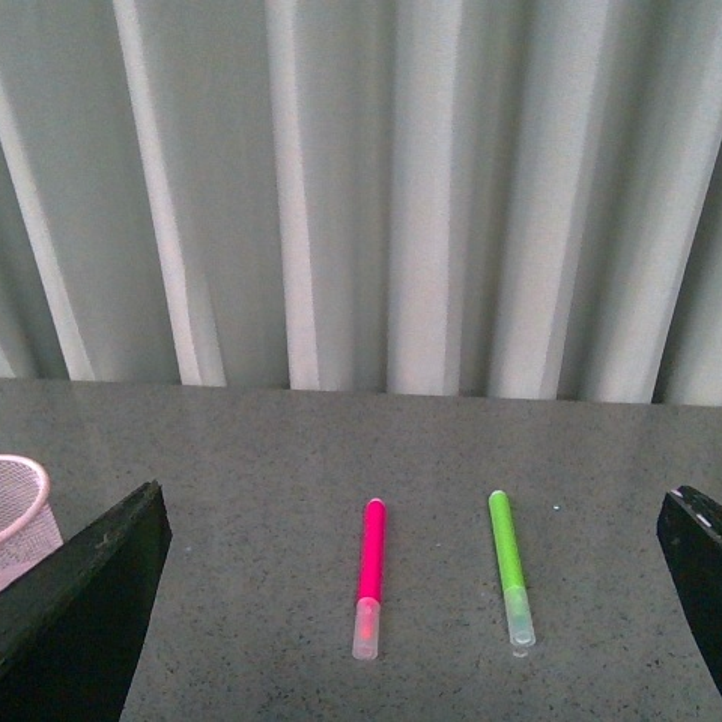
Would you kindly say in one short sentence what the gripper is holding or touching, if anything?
The gripper isn't holding or touching anything.

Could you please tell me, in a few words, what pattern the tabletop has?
Fine grey speckles

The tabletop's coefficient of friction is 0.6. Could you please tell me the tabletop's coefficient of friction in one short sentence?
The tabletop's coefficient of friction is 0.6.

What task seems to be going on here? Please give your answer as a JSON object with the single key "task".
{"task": "putting the pens into the pink mesh container"}

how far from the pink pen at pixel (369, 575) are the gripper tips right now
0.337 meters

